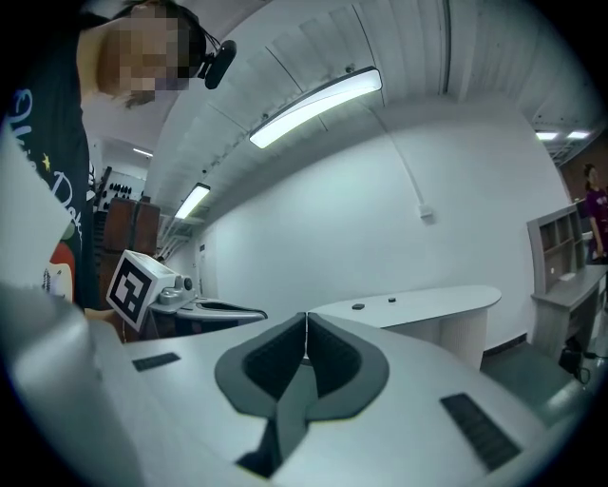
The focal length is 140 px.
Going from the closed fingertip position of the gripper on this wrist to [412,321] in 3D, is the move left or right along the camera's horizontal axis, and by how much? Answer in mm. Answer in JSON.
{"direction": "right", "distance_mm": 487}

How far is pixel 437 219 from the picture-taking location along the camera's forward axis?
84.3 cm

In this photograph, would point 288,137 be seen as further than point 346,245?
Yes

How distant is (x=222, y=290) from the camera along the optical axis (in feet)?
7.242

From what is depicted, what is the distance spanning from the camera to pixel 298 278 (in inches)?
56.63

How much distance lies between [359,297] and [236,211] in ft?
6.706

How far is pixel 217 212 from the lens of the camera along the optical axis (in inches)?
94.93

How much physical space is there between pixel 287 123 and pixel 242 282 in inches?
76.63

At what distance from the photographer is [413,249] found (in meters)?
0.933

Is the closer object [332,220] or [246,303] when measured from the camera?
[332,220]

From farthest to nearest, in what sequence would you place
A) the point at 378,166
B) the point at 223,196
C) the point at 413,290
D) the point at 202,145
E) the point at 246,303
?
the point at 223,196, the point at 246,303, the point at 202,145, the point at 378,166, the point at 413,290

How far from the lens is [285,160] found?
1607 mm

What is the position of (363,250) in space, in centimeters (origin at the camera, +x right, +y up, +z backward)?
(46.3, -5.2, -113.4)

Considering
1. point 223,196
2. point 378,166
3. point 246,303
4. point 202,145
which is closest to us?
point 378,166

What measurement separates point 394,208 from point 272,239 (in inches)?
50.73

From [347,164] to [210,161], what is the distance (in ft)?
5.479

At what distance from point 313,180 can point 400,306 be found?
4.341ft

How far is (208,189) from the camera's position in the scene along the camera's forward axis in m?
1.598

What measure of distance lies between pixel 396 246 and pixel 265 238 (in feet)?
4.555

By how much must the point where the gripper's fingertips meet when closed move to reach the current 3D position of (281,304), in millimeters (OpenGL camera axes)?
(-281, -632, -1432)

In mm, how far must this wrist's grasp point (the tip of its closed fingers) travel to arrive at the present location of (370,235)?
1137

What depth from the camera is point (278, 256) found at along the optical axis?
5.195 ft

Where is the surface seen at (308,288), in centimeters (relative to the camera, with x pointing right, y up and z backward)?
(1.1, -43.8, -138.0)

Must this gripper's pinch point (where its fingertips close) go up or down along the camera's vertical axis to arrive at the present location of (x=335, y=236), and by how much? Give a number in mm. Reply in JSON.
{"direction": "up", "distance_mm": 123}

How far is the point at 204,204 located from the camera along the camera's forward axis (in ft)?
7.719

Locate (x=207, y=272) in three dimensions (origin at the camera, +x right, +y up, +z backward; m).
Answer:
(-2.017, -0.572, -2.543)

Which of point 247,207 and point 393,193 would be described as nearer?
point 393,193
